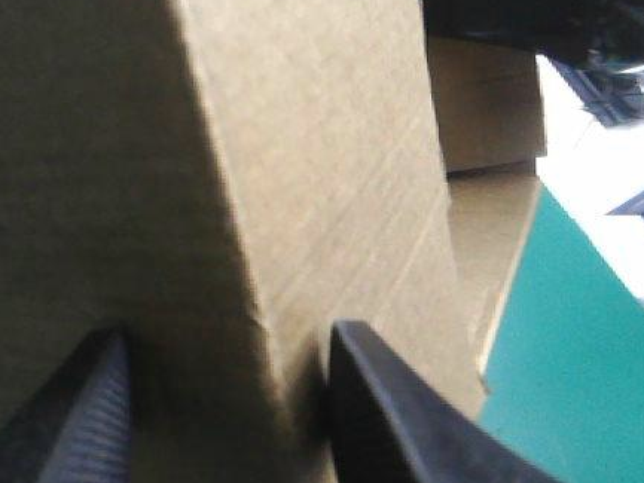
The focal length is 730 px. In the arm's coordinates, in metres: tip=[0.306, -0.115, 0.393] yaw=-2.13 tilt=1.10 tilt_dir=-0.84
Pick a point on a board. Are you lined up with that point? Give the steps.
Board: pixel (223, 347)
Going straight down, the gripper lands at: (229, 377)
Error right in the image ≈ -0.007 m
Error up in the image ≈ -0.001 m
Image right, in the arm's axes = (cos(yaw), sin(yaw)) = (cos(-2.13), sin(-2.13)) = (-0.531, -0.848)
Image up, in the arm's axes = (-sin(yaw), cos(yaw)) = (0.848, -0.531)
Move = error right · image right + error up · image up = -0.007 · (-0.531, -0.848) + (-0.001) · (0.848, -0.531) = (0.003, 0.006) m
Goal = tip + move = (0.306, -0.115) + (0.003, 0.006) = (0.309, -0.109) m
Distance to move = √(0.003² + 0.006²) = 0.007 m
Lined up (within 0.02 m)? 0.007 < 0.02, so yes
